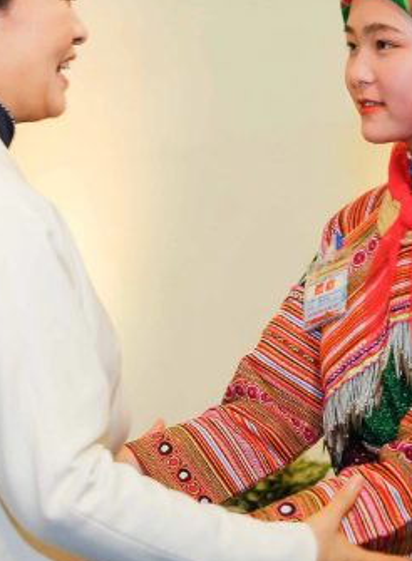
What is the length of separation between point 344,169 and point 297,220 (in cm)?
25

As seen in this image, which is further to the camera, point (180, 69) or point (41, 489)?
point (180, 69)

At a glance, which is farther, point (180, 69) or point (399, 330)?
point (180, 69)

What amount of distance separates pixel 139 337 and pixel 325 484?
2.82m

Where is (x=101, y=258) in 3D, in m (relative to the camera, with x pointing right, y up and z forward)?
(-0.38, 0.08, 4.38)

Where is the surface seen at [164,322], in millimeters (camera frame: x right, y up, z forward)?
(-148, -151, 4390)

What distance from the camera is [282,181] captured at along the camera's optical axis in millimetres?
4374

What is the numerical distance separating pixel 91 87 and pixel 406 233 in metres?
2.75

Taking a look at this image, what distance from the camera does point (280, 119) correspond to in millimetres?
4357

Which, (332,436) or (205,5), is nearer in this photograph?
(332,436)

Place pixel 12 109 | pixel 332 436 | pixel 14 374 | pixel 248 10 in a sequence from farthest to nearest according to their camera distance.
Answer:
pixel 248 10, pixel 332 436, pixel 12 109, pixel 14 374

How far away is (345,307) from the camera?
5.95 feet

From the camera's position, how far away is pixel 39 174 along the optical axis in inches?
170

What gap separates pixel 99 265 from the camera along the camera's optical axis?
4381mm

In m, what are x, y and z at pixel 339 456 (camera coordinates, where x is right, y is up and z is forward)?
(0.19, -0.26, 1.79)

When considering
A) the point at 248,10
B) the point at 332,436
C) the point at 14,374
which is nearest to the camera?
the point at 14,374

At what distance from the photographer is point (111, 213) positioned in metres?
4.37

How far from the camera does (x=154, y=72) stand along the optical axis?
435 cm

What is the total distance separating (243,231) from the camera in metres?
4.39

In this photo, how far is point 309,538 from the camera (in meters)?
1.41

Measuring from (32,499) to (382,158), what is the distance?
133 inches

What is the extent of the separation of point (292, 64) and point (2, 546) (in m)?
3.28

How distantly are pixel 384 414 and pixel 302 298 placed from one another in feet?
1.01
